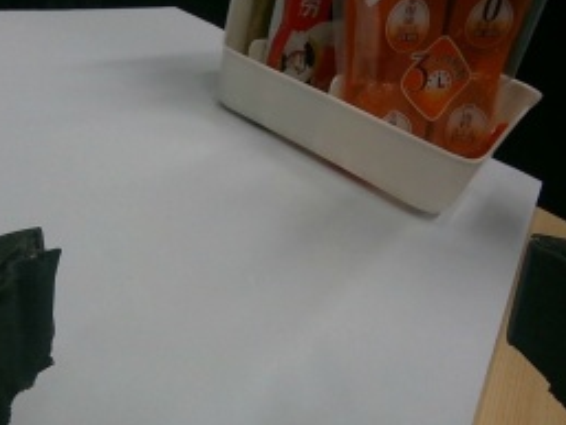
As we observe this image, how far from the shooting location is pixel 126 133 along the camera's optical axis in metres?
0.327

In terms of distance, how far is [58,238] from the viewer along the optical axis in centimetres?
21.9

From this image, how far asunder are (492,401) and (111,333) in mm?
198

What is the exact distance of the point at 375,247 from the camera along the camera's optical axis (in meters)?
0.310

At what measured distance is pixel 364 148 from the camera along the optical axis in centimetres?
35.9

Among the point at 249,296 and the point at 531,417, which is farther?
the point at 531,417

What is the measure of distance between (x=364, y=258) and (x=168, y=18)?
1.480ft

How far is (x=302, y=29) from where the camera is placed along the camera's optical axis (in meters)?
0.377

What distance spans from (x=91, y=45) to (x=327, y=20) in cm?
22.5

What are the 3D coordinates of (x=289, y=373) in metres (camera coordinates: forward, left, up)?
(0.202, -0.002, -0.068)

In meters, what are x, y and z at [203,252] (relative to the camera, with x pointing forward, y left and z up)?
(0.249, 0.042, -0.021)

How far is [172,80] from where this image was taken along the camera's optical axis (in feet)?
1.423

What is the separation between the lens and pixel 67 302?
0.190 meters

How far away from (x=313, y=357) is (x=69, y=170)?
0.173 metres

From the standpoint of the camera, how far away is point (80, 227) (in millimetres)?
231

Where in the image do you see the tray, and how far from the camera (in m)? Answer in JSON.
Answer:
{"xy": [384, 153], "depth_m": 0.352}

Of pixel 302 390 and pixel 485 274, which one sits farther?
pixel 485 274

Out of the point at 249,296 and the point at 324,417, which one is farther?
the point at 249,296
